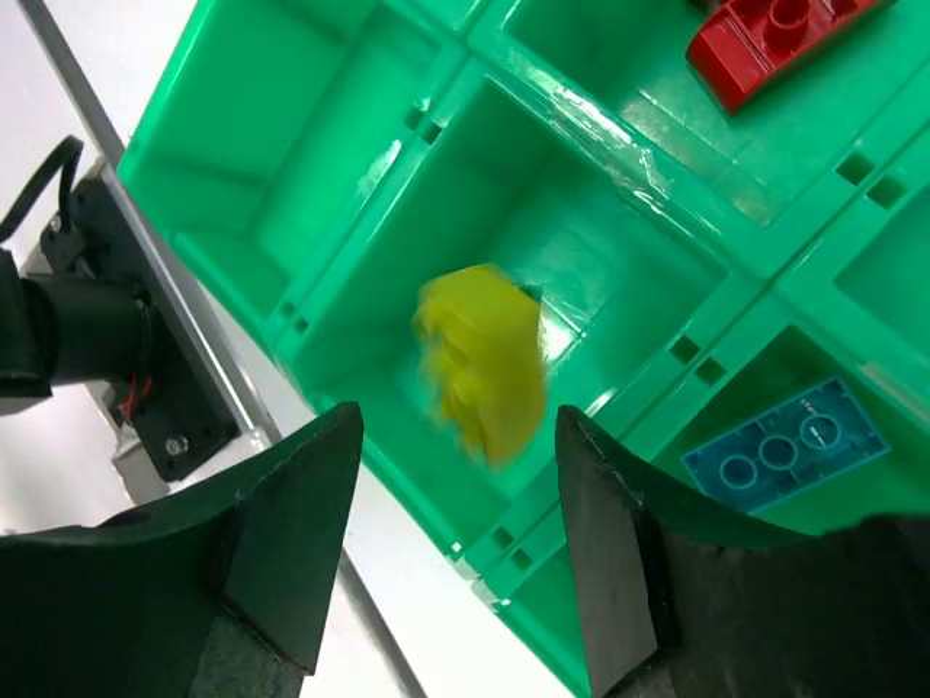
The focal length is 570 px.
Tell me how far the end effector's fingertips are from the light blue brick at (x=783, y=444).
about 13.6 centimeters
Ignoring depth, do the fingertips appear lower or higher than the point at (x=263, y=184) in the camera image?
lower
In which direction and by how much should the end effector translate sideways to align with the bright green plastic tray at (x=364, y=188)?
left 3.7 centimeters
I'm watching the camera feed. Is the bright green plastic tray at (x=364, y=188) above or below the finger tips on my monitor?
above
